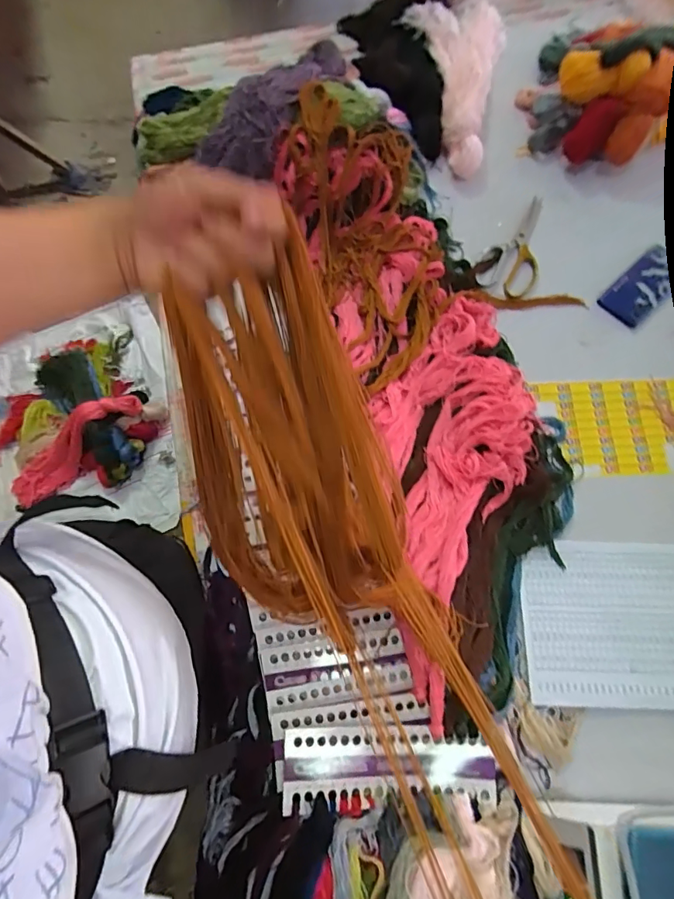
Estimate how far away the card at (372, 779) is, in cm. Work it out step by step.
Opposite edges: (283, 771), (496, 767)
Real span ≈ 24.7 cm
Apparent span = √((496 − 283)² + (771 − 767)²) = 213 px
Focal length ≈ 470 px
Depth = focal length × real span / apparent span = 470 × 24.7 / 213 = 54.5 cm
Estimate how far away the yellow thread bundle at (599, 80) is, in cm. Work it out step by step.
Opposite edges: (559, 69), (649, 69)
Real span ≈ 16.0 cm
Apparent span = 649 − 559 = 90 px
Depth = focal length × real span / apparent span = 470 × 16.0 / 90 = 83.6 cm
